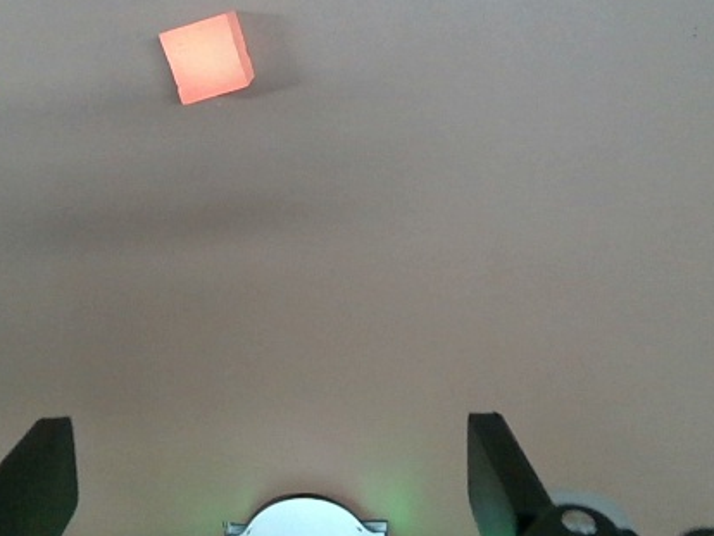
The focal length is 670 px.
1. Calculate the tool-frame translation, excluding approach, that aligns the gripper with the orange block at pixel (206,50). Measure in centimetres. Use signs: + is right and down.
-7.7, -12.2
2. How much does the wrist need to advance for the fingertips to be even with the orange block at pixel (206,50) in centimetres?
40.5
